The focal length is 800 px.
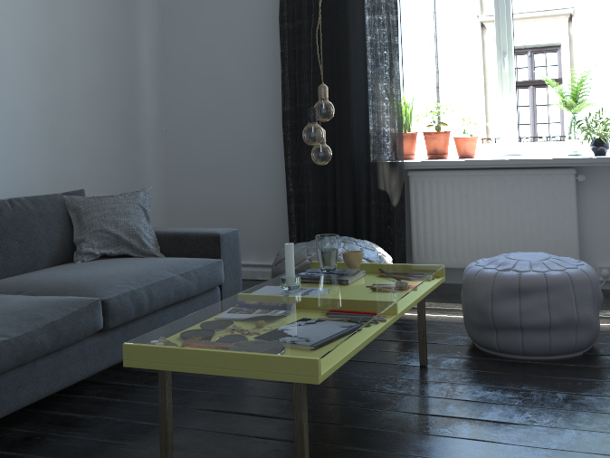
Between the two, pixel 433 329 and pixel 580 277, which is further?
pixel 433 329

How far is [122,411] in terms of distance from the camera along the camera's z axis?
9.94ft

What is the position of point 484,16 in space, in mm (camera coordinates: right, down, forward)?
(1192, -1393, 5115)

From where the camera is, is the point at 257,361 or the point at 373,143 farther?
the point at 373,143

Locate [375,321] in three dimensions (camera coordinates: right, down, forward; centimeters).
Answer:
(23, 29, 266)

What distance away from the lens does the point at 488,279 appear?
3471 millimetres

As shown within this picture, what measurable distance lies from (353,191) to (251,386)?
201cm

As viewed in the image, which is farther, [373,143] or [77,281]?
[373,143]

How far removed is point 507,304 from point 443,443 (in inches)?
37.9

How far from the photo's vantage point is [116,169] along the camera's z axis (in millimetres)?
5151

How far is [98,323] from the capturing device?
3155 mm

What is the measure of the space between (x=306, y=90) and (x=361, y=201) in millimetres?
777

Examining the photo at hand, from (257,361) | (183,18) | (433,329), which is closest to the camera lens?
(257,361)

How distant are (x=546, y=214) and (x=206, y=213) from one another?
2.26 meters

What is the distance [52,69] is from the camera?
455 centimetres

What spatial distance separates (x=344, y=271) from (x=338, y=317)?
0.57m

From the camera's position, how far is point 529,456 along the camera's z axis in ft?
8.15

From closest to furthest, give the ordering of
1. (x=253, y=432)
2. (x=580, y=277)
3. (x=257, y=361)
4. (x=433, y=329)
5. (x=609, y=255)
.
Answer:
(x=257, y=361), (x=253, y=432), (x=580, y=277), (x=433, y=329), (x=609, y=255)

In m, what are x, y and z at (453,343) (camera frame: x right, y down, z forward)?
(0.67, 0.51, 3.71)

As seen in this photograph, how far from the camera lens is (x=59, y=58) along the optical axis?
4.60 m

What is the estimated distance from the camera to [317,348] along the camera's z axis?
934cm

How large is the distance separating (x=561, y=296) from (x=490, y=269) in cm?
32

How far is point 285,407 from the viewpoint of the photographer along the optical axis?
9.80 feet
